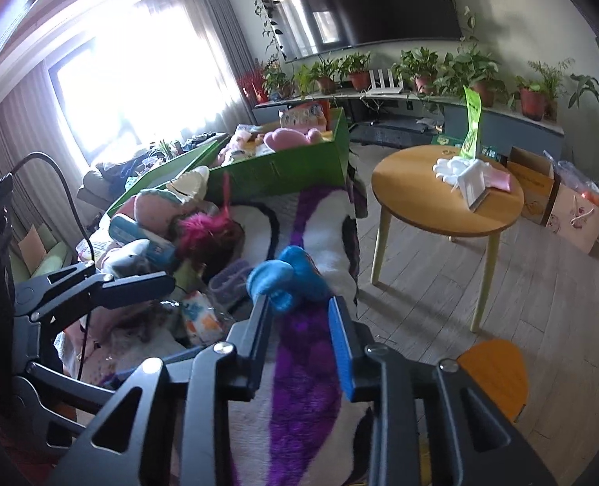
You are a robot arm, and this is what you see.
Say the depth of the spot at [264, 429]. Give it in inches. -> About 5.2 in
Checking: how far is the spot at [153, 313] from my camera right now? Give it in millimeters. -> About 181 mm
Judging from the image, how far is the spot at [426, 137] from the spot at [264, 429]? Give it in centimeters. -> About 147.5 cm
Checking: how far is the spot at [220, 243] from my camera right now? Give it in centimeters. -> About 26.2 cm
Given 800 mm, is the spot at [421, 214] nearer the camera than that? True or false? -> True
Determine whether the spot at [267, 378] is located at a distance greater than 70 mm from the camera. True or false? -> True
